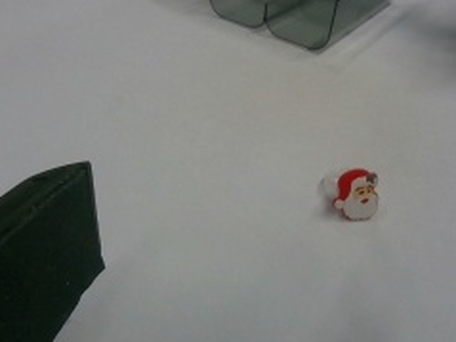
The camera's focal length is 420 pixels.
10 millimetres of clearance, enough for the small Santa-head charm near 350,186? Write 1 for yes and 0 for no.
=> 0
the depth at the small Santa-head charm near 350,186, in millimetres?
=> 194
